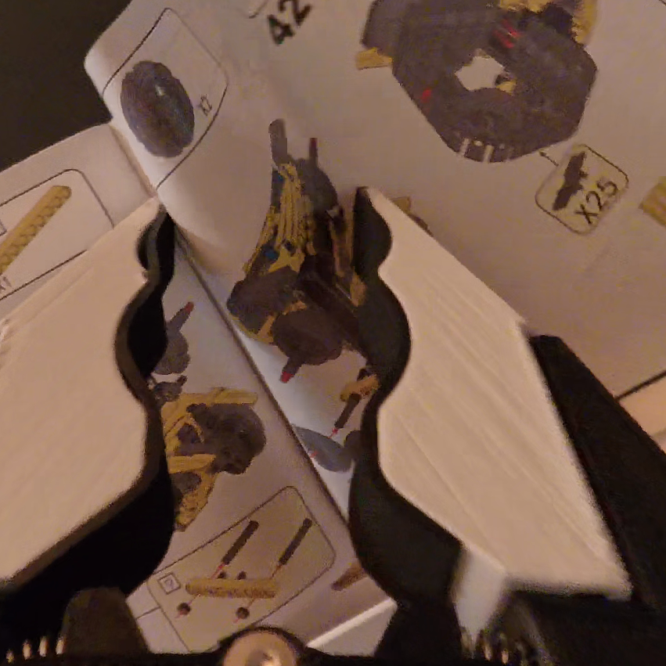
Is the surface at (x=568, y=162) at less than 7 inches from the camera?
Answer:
yes
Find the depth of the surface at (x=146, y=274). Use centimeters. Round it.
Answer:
10
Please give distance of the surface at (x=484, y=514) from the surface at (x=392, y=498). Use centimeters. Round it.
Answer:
1
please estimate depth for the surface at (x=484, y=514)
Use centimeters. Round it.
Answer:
7
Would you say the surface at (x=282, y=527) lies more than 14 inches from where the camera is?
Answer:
no
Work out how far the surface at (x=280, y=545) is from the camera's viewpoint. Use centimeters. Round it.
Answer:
16
